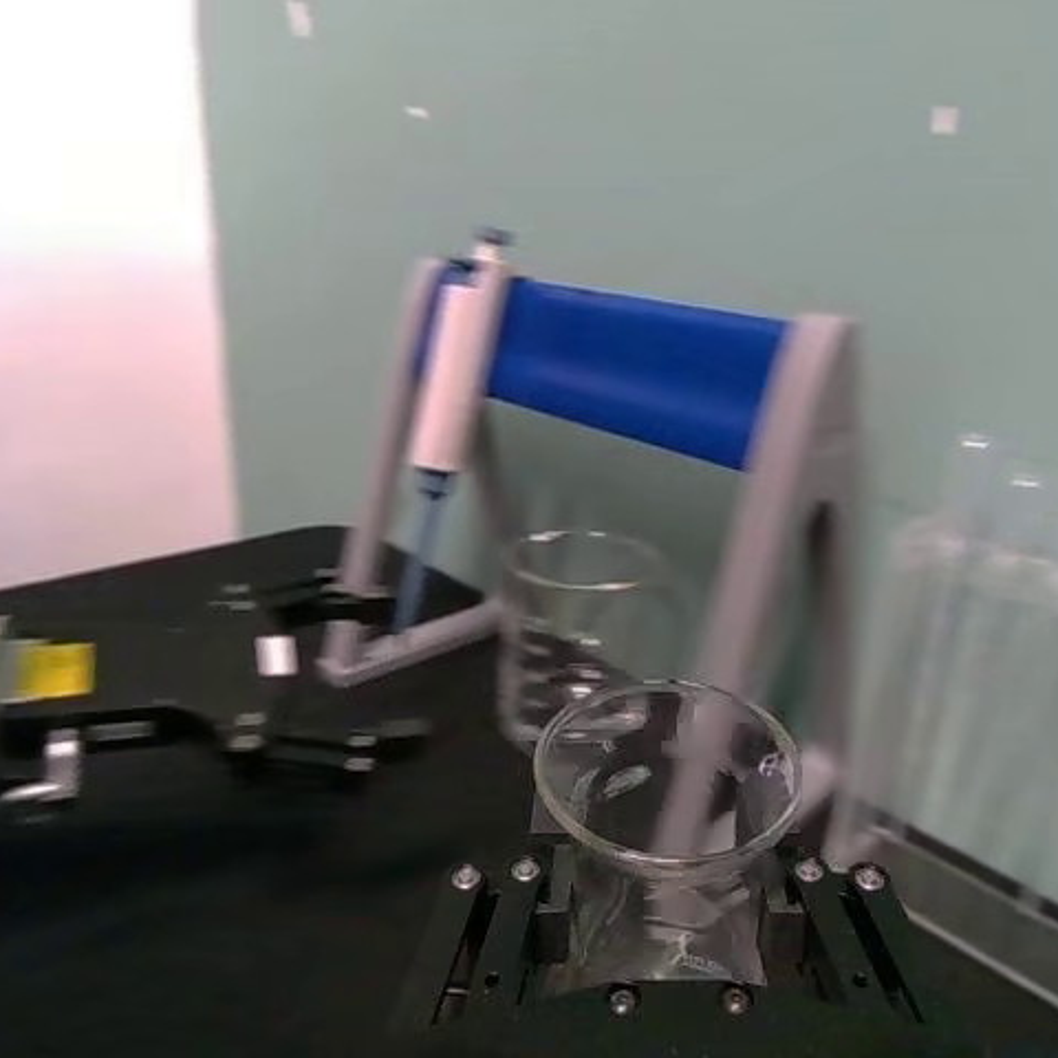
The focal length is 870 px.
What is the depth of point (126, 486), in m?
0.96
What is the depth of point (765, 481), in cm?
36.8
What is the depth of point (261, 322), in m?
0.91
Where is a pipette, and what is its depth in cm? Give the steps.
Position in the image: (477, 285)
Opposite edges: (415, 424), (471, 436)
Apparent size = sqrt((471 - 415)**2 + (436 - 424)**2) = 57 px
Real size ~ 3.2 cm
Distance = focal length * real size / apparent size = 870 * 3.2 / 57 = 48.8 cm
